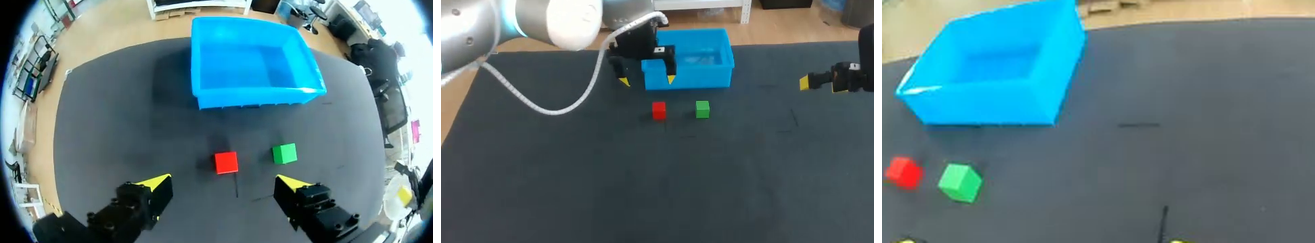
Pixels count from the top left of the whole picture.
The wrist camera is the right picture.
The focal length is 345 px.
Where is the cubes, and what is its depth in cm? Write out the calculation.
Location: (957, 184)
Endpoints: (942, 173), (980, 192)
Span in the image = √((980 − 942)² + (192 − 173)²) = 42 px
True span ≈ 4.6 cm
Depth = focal length × true span / span in the image = 345 × 4.6 / 42 = 37.8 cm
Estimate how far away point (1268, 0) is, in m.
1.445
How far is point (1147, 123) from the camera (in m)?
0.341
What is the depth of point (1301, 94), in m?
0.283
